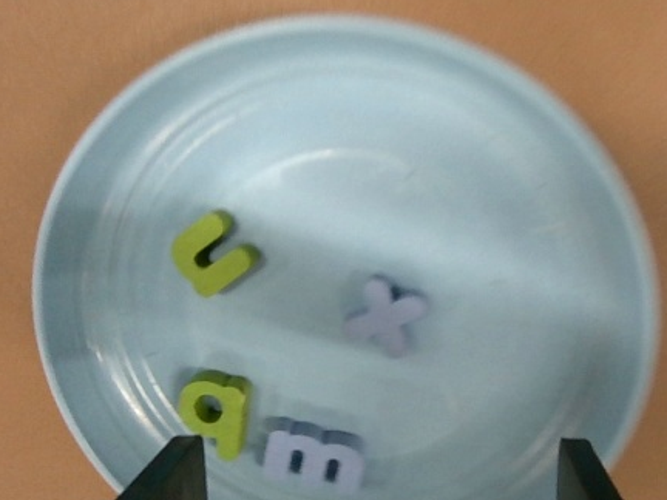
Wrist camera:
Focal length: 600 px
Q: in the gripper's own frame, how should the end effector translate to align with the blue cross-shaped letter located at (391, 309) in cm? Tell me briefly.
Translate 0.1 cm to the right and 3.6 cm up.

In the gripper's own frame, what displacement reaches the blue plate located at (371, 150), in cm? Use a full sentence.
It's 0.5 cm to the left, 9.0 cm up and 4.2 cm forward in the gripper's frame.

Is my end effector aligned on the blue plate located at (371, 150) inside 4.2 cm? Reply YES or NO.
NO

